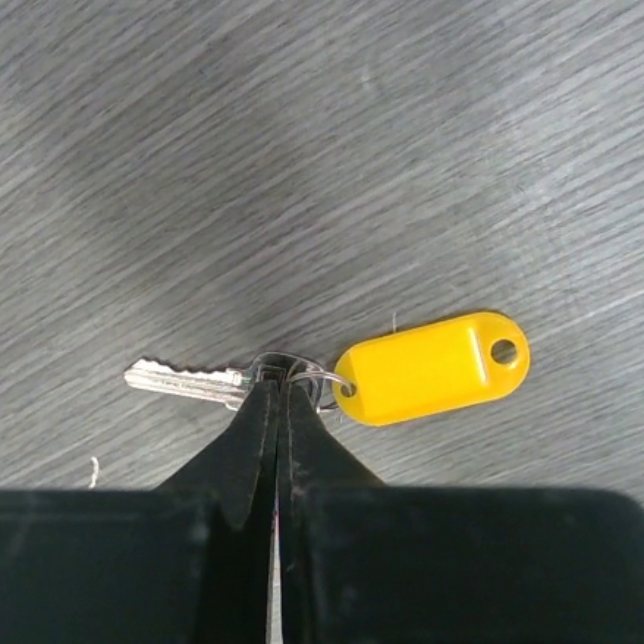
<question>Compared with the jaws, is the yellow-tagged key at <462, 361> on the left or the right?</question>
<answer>right</answer>
